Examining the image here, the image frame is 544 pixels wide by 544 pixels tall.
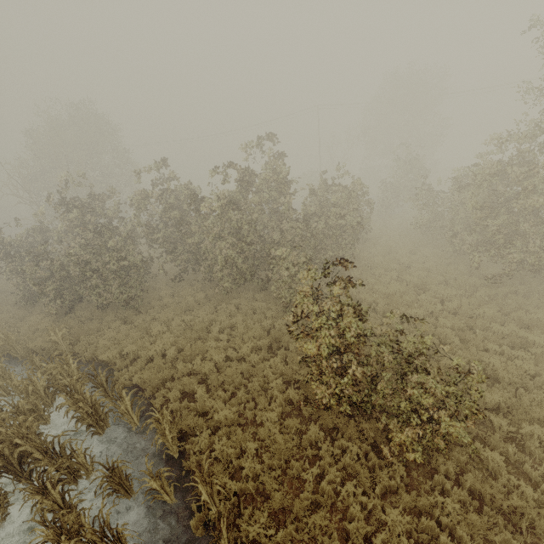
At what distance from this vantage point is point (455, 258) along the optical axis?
15.0 metres

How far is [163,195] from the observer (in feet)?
47.3

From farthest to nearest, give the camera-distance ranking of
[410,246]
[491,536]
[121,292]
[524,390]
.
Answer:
[410,246], [121,292], [524,390], [491,536]

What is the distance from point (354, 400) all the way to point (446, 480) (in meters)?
2.31

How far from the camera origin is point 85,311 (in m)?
14.9

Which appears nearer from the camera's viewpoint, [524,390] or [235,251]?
[524,390]

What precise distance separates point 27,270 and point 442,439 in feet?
58.3

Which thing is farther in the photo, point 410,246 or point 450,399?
point 410,246

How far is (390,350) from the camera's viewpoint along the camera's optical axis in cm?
599

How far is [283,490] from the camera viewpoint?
6.25 metres

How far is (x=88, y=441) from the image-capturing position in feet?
27.0

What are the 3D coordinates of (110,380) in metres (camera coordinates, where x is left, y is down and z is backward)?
(6.18, 4.13, -10.38)

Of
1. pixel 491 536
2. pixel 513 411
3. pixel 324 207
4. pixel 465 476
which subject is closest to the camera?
pixel 491 536

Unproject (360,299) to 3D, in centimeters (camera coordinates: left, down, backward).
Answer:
(-421, 131, -1291)

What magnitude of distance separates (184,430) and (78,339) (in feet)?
25.9

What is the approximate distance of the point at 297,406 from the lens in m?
8.24

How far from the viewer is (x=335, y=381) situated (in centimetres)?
654

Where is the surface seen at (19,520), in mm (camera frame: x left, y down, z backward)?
(6157, 6074, -6645)

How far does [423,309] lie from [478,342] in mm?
2163

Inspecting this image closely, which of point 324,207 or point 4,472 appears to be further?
point 324,207

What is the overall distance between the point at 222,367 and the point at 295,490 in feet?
15.4

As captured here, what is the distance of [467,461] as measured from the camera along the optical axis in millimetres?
6324
